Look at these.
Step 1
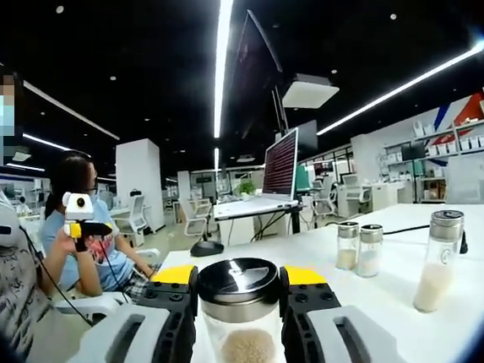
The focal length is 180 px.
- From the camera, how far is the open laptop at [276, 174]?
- 69.5 centimeters.
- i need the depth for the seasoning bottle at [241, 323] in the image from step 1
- 7.7 centimeters.
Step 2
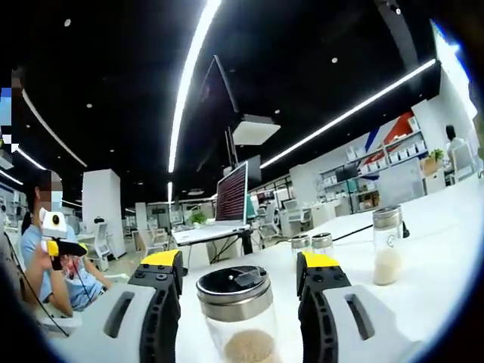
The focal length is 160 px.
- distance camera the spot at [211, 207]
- 504.3 centimeters.
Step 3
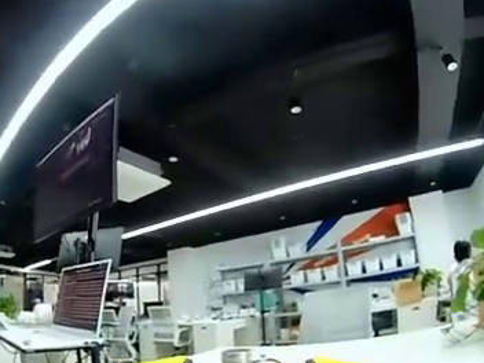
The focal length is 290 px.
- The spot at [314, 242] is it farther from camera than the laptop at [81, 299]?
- Yes.
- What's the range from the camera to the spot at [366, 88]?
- 280.6 centimeters.
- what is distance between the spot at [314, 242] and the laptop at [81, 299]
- 511.1 centimeters.
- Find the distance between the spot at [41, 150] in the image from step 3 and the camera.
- 302.7 centimeters.
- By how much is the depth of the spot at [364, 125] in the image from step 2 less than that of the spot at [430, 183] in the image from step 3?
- 96.4 centimeters.
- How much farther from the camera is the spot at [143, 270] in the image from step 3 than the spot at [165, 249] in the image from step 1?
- 276.1 centimeters.
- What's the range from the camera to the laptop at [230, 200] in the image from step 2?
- 70.2 centimeters.
